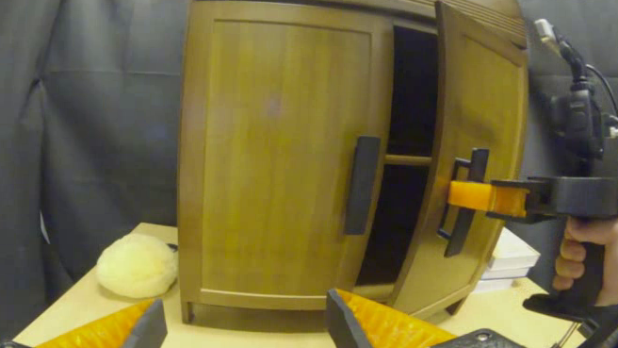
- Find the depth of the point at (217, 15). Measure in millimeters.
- 262 millimeters
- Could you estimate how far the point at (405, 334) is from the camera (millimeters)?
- 106 millimeters
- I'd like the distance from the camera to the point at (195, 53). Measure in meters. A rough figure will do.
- 0.27 meters
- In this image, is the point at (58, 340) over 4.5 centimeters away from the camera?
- yep
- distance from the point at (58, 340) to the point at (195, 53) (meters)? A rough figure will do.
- 0.30 meters
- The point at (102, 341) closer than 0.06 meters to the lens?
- nope
